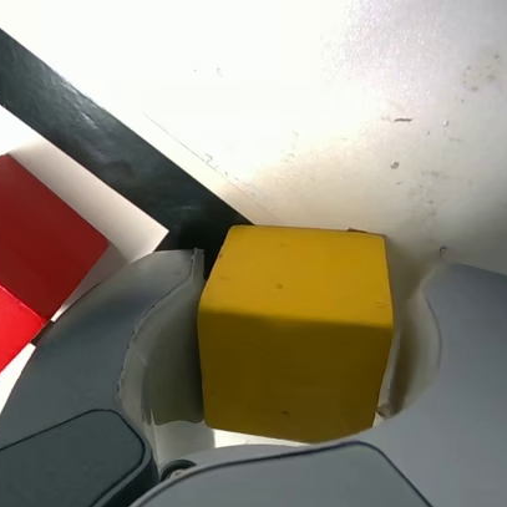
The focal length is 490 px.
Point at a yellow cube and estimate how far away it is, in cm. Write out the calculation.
Pixel: (295, 320)
Endpoints: (198, 329), (391, 340)
Apparent size = sqrt((391 - 198)^2 + (340 - 329)^2) = 193 px
Real size ≈ 3.9 cm
Distance = focal length * real size / apparent size = 490 * 3.9 / 193 = 9.9 cm
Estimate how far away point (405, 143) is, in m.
0.112
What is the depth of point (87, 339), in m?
0.091
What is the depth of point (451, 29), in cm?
9.8
